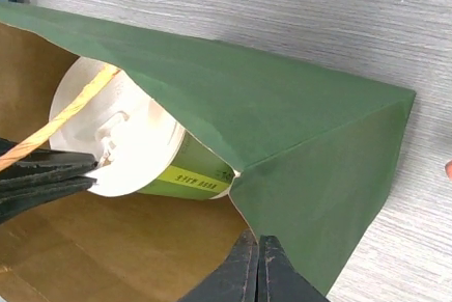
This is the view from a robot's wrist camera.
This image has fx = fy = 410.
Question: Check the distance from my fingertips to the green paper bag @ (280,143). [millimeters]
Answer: 38 mm.

